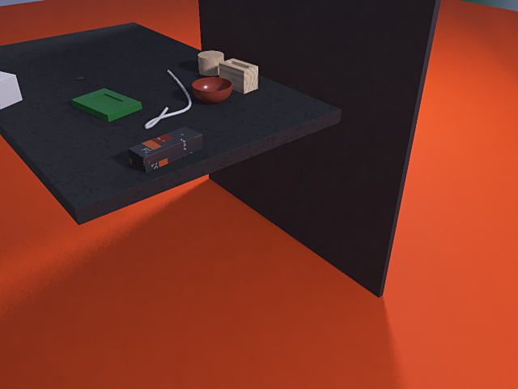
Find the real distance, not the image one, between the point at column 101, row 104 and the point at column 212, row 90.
23.1 cm.

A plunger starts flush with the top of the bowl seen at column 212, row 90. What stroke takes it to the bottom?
3.4 cm.

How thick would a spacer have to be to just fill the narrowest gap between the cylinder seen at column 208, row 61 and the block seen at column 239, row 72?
4.8 cm.

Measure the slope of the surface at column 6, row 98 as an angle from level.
90°.

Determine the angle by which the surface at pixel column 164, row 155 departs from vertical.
1°.

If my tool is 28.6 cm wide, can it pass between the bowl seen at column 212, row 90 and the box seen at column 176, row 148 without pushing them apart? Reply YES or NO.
NO.

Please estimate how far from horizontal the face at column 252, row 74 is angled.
90°.

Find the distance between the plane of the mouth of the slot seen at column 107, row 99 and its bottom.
0.3 cm.

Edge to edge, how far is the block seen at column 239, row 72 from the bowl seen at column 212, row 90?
3.2 cm.

